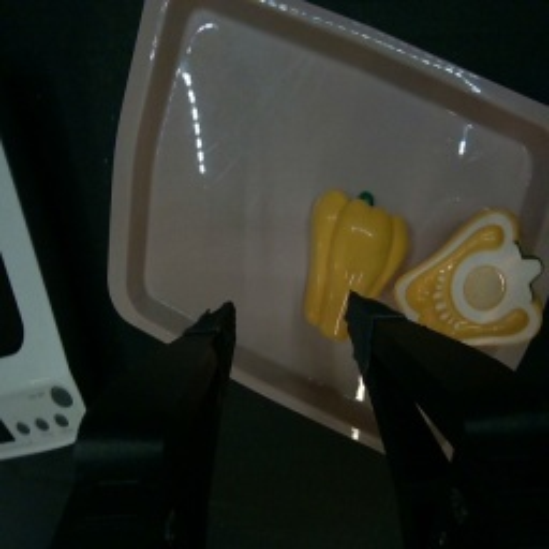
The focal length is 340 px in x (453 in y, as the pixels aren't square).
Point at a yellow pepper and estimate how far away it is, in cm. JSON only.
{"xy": [357, 247], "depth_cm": 17.2}
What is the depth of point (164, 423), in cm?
7.2
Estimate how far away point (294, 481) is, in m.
0.235
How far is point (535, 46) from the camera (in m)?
0.158
